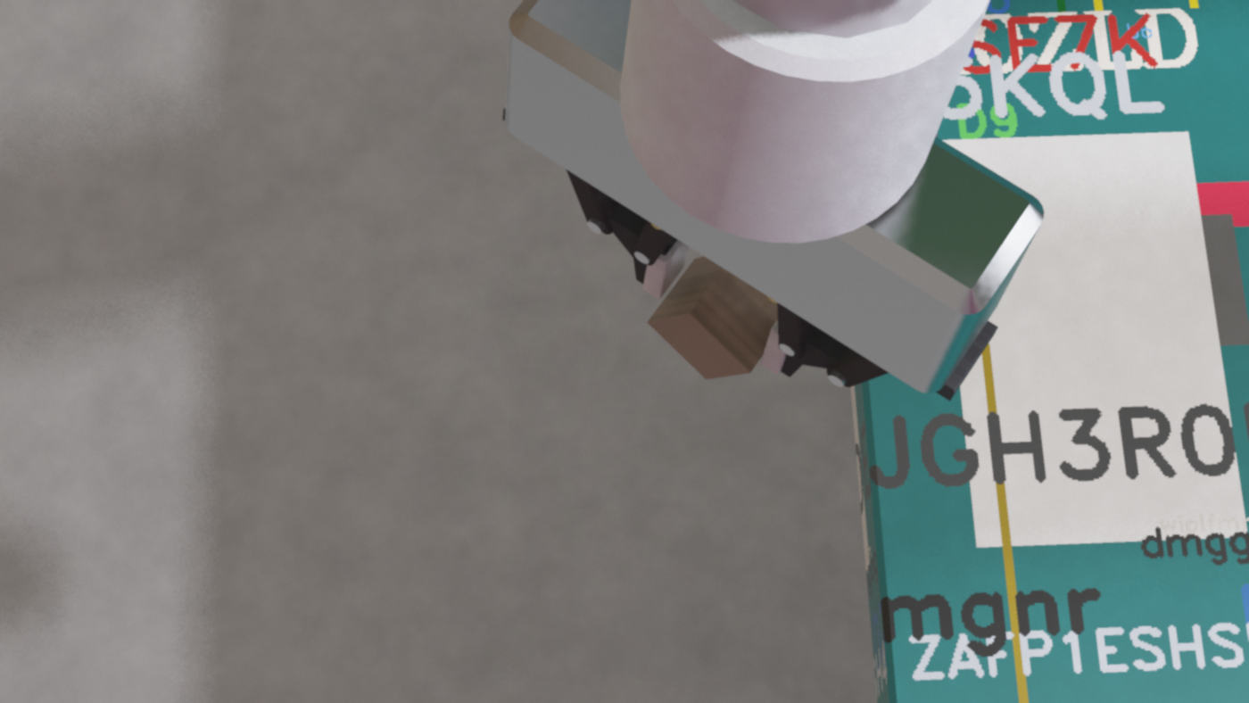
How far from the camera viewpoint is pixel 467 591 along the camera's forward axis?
1.53m

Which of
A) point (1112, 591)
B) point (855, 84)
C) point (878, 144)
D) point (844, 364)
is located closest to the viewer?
point (855, 84)

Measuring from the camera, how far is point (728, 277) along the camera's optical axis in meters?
0.59

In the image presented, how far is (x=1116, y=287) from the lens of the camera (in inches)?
27.67

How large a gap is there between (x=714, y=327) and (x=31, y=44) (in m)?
1.20

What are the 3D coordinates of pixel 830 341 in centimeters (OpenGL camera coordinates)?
(5.3, 0.3, -57.5)

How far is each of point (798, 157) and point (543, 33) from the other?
85 millimetres

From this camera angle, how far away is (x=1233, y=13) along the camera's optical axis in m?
0.74

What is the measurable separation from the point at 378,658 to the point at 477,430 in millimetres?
175

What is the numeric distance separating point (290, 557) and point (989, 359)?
0.92 meters

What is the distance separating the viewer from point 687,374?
158.9cm

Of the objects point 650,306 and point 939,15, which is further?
point 650,306

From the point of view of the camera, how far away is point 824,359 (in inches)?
22.67

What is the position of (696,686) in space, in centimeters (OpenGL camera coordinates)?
(4.8, -22.6, -151.0)

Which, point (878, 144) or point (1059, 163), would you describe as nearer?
point (878, 144)

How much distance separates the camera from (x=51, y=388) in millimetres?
1579

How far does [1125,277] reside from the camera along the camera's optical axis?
704 mm

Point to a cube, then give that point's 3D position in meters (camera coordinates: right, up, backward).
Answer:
(715,320), at (0.024, 0.008, -0.589)
